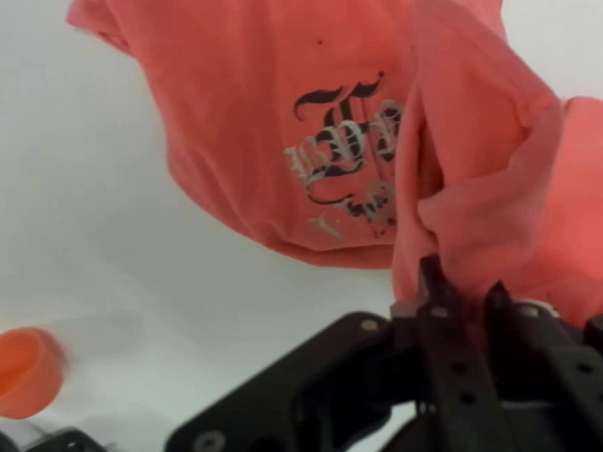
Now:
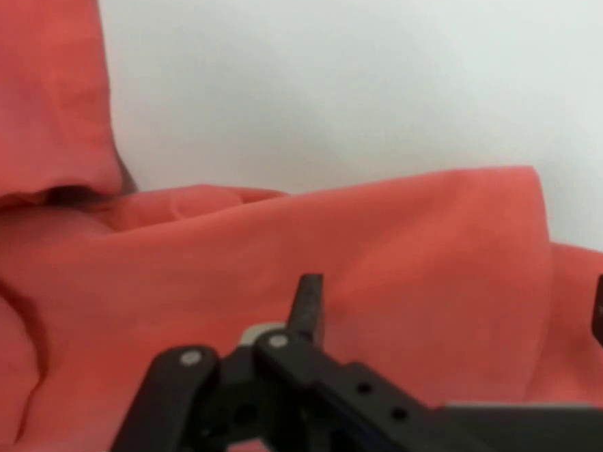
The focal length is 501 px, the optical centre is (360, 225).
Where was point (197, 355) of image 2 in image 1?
on the gripper
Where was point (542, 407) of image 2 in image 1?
on the gripper
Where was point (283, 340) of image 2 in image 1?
on the gripper
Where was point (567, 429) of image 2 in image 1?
on the gripper
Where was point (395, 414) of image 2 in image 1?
on the gripper
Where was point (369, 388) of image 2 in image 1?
on the gripper
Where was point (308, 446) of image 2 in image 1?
on the gripper
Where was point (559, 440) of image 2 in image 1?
on the gripper
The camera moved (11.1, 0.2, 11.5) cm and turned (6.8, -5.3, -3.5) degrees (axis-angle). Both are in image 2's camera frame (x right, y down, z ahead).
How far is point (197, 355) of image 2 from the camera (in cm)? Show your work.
Same point in image 1: it moves with the camera, so can't triangulate
Estimated depth ≈ 10.8 cm
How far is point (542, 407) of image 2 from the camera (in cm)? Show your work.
Same point in image 1: it moves with the camera, so can't triangulate
Estimated depth ≈ 9.6 cm
